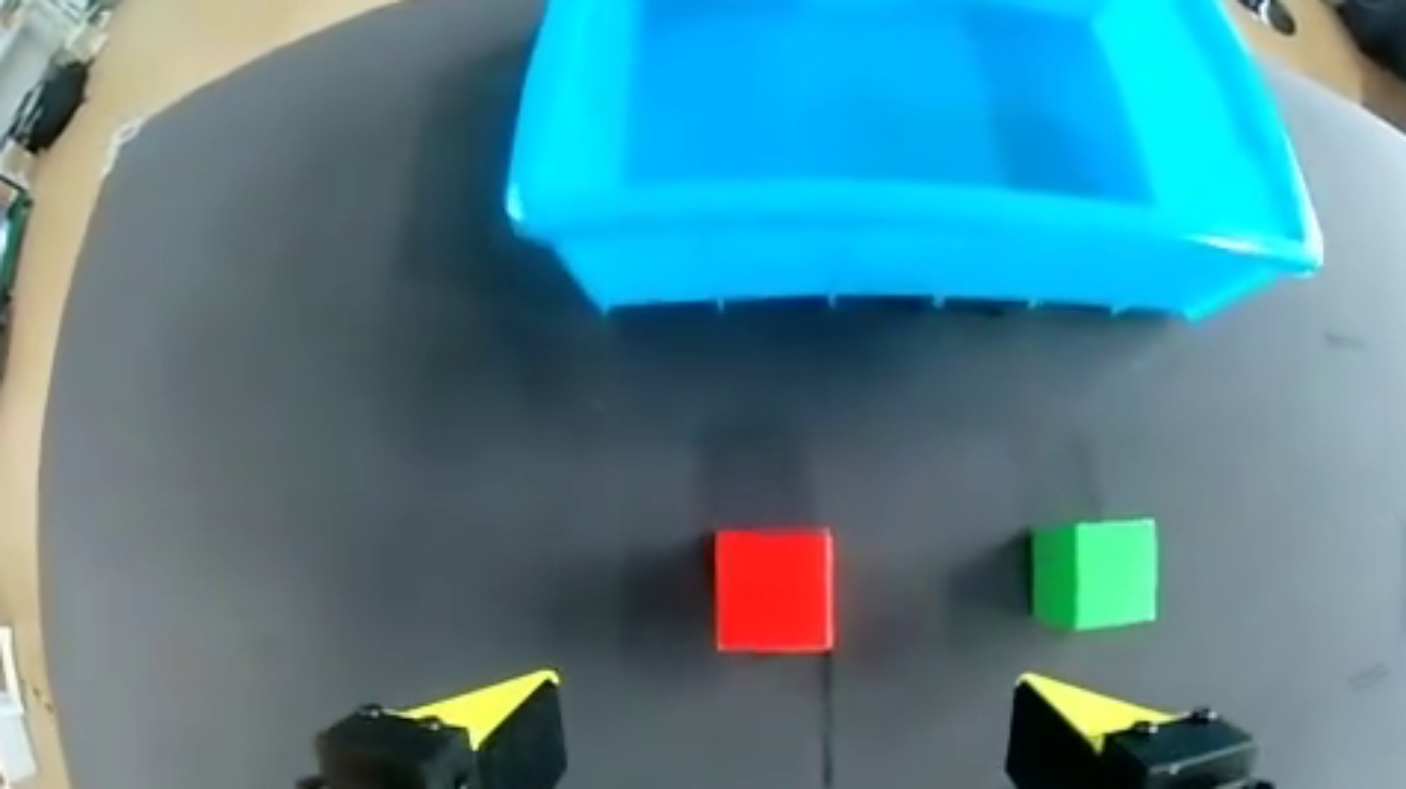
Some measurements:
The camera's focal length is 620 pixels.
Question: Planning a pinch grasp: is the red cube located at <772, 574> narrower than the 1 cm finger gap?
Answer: nope

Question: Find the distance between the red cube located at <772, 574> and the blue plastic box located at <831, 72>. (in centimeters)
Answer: 18.0 cm

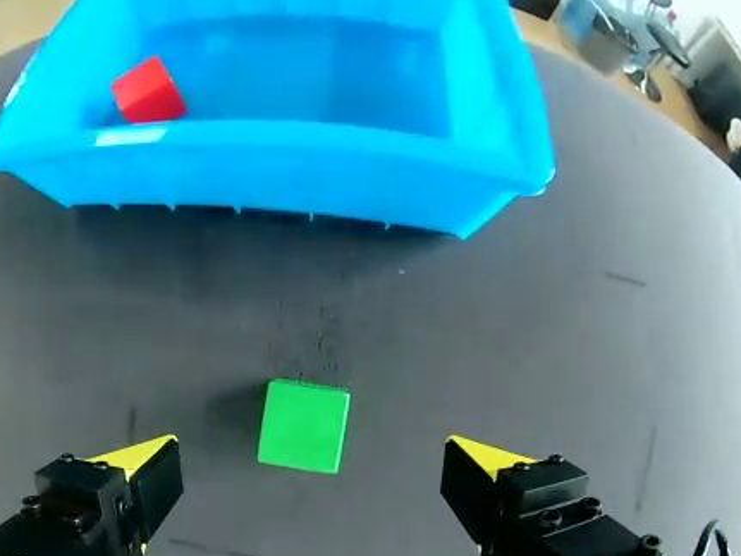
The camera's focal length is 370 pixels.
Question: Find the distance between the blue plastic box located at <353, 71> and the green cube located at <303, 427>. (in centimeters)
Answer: 18.7 cm

